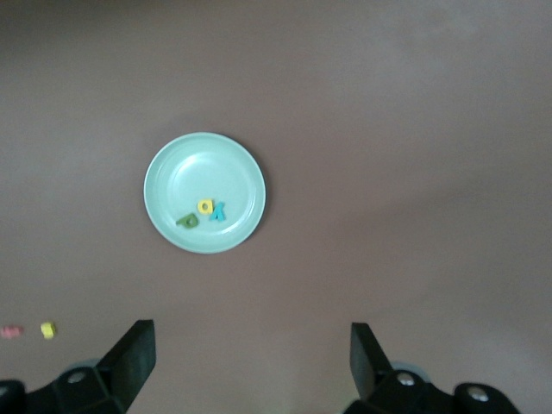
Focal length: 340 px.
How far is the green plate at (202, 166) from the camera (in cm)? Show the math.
Real size ~ 19.8 cm
Edges: (161, 149), (248, 236)
Size in the image = sqrt((248 - 161)**2 + (236 - 149)**2) = 123 px
Distance = focal length * real size / size in the image = 340 * 19.8 / 123 = 54.7 cm
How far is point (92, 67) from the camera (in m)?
0.524
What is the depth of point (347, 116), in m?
0.549
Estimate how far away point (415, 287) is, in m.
0.614
